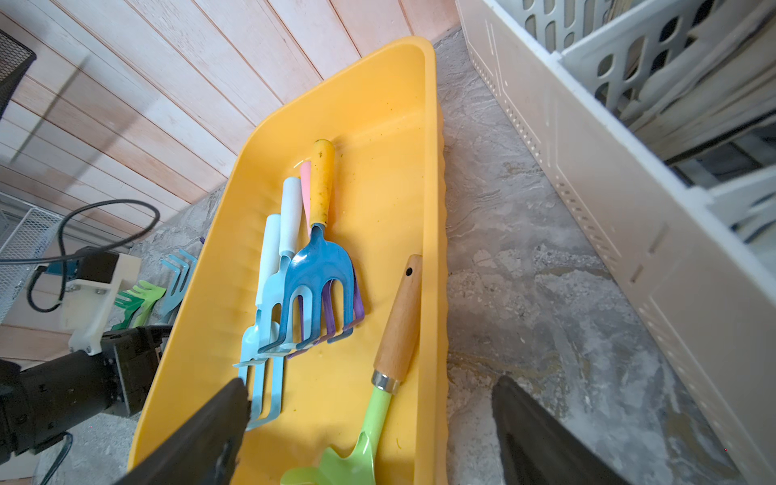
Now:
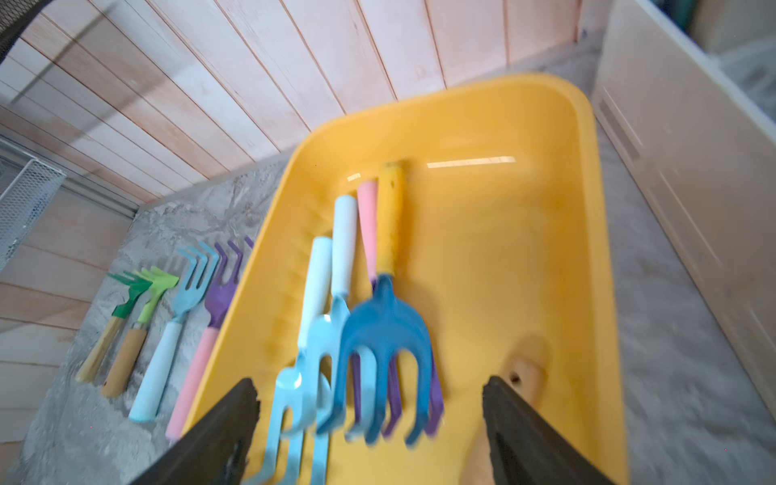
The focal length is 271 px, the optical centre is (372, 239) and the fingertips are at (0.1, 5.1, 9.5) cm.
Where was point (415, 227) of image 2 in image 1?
[345, 189]
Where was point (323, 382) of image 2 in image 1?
[275, 326]
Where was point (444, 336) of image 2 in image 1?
[366, 265]
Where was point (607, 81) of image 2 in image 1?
[469, 38]
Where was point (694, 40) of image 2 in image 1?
out of view
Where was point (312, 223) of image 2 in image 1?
[266, 207]
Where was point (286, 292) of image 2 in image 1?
[246, 265]
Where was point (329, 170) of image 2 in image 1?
[276, 161]
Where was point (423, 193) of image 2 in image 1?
[350, 160]
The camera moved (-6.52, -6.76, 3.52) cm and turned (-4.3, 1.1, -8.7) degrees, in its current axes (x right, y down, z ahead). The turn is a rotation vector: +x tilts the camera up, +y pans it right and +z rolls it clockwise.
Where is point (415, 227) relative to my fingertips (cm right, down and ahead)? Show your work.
Same point in image 1: (345, 189)
Lens distortion: small
With the camera's turn undone = (345, 189) rotated by (4.3, -1.1, 8.7) degrees = (349, 164)
Shift in x = 349 - 415 = -66 px
Pixels from centre = 349 - 372 = -23 px
Depth = (focal length × move right - pixels from centre × move ahead) / shift = (271 × (-6.52) - (-23) × 3.52) / (-66) = (-1766.92 - (-80.96)) / (-66) = -1685.96 / (-66) = 25.5 cm
Right of the camera = (x - centre x) × depth / focal length = (415 - 372) × 25.5 / 271 = 4.0 cm
Down from the camera = (y - centre y) × depth / focal length = (227 - 239) × 25.5 / 271 = -1.1 cm
From the fingertips = (right, down, depth) - fingertips = (4.0, -1.1, 25.5) - (0.1, 5.1, 9.5) = (3.9, -6.2, 16.0) cm
Would the fingertips close on that exact spot? no
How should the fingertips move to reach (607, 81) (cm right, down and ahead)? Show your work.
Same point in image 1: (469, 38)
Lens distortion: small
With the camera's turn undone = (469, 38) rotated by (4.3, -1.1, 8.7) degrees = (501, 24)
Shift in x = 501 - 607 = -106 px
Pixels from centre = 501 - 372 = 129 px
Depth = (focal length × move right - pixels from centre × move ahead) / shift = (271 × (-6.52) - 129 × 3.52) / (-106) = (-1766.92 - 454.08) / (-106) = -2221 / (-106) = 21.0 cm
Right of the camera ≈ 18.3 cm
Down from the camera ≈ -11.5 cm
From the fingertips = (right, down, depth) - fingertips = (18.3, -11.5, 21.0) - (0.1, 5.1, 9.5) = (18.2, -16.6, 11.5) cm
Would the fingertips close on that exact spot? no
